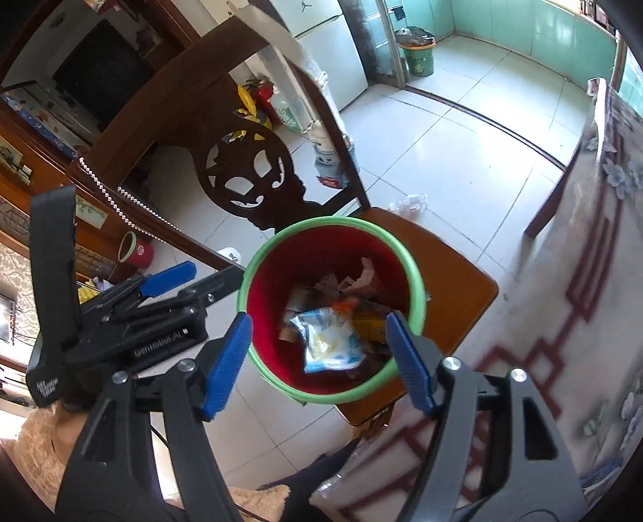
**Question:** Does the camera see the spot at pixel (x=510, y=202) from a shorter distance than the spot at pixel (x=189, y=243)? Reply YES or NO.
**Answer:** NO

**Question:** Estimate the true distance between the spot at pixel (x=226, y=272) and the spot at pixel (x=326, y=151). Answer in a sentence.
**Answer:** It comes to 43.8 cm.

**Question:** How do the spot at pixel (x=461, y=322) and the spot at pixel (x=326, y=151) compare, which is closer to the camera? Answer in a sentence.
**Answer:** The spot at pixel (x=461, y=322) is closer to the camera.

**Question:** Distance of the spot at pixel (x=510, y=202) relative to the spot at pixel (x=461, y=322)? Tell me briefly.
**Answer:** Just about 78.9 cm.

